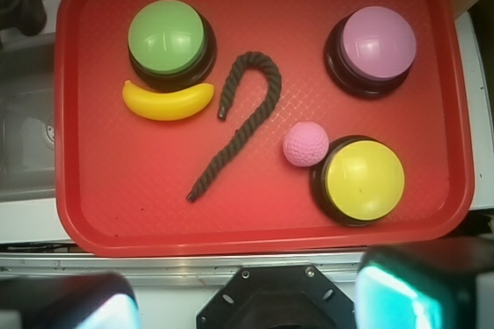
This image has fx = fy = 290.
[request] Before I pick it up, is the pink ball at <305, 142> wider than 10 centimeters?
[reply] no
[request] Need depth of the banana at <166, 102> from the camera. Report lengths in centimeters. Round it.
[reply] 26 centimeters
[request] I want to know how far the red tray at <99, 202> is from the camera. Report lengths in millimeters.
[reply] 285 millimeters
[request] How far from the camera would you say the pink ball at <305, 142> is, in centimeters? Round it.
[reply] 25 centimeters
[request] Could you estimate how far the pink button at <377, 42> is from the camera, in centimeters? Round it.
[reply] 25 centimeters
